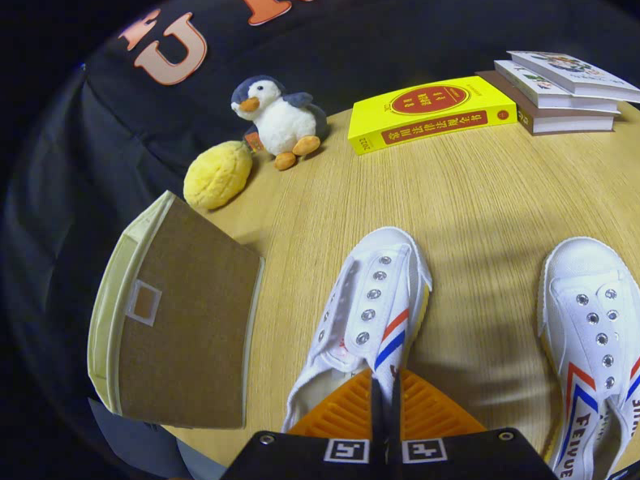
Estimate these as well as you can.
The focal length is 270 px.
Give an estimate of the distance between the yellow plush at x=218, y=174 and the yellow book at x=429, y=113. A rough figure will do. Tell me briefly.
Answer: The Euclidean distance from the yellow plush at x=218, y=174 to the yellow book at x=429, y=113 measures 41cm.
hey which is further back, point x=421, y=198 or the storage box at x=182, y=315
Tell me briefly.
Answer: Of point x=421, y=198 and the storage box at x=182, y=315, the camera is farther from point x=421, y=198.
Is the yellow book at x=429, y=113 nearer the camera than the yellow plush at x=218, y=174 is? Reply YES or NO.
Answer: YES.
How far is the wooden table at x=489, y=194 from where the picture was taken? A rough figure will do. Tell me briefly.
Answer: From the viewpoint of this photo, the wooden table at x=489, y=194 is 25cm away.
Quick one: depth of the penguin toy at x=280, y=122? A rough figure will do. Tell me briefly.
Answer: The penguin toy at x=280, y=122 is at a depth of 45cm.
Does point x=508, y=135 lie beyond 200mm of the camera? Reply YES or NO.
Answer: YES.
